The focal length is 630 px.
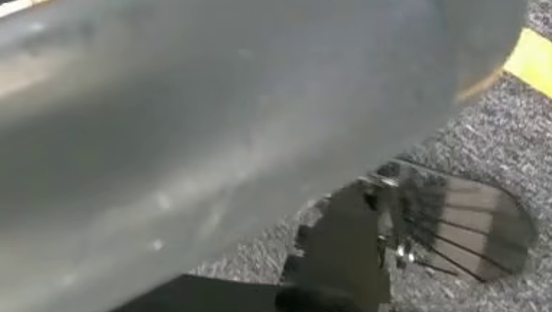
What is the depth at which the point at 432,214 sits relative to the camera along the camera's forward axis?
0.738 m

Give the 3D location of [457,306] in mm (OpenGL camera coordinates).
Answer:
(206, -171, -753)

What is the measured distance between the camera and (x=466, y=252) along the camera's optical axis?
0.717 meters

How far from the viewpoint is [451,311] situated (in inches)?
29.76

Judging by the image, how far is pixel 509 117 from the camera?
692mm

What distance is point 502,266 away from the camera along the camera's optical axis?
2.308 ft

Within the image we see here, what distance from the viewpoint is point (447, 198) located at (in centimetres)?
72.5

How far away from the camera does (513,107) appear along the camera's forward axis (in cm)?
68.8

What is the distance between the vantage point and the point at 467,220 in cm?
71.1

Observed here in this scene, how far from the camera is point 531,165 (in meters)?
0.688
